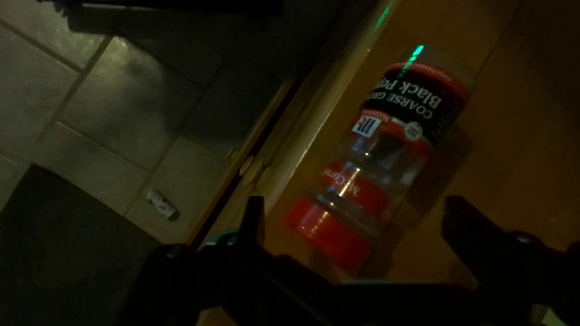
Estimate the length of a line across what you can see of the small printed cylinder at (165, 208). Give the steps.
Physical span: about 11.8 cm
Endpoints: (148, 192), (177, 219)
Span in pixels = sqrt((177 - 148)^2 + (219 - 192)^2) = 40 px
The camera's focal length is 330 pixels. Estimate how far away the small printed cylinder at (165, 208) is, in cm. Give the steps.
Distance from the camera = focal length * physical span / span in pixels = 330 * 11.8 / 40 = 97.4 cm
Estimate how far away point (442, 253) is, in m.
0.258
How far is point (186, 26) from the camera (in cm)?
99.6
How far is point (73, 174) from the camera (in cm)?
96.7
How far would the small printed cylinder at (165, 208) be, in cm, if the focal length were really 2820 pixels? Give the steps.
Distance from the camera = focal length * physical span / span in pixels = 2820 * 11.8 / 40 = 831.9 cm
